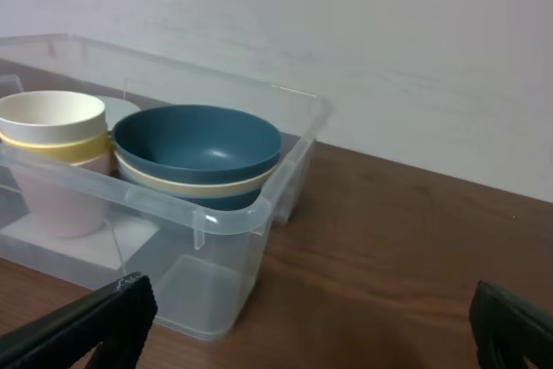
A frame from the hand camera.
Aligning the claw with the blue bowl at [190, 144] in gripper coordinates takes 6 in left and 2 in down.
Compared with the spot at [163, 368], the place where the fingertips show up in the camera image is higher.
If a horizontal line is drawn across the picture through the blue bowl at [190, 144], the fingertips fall below it.
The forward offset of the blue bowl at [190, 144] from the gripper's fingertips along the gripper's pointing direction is 13 in.
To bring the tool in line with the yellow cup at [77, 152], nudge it left.
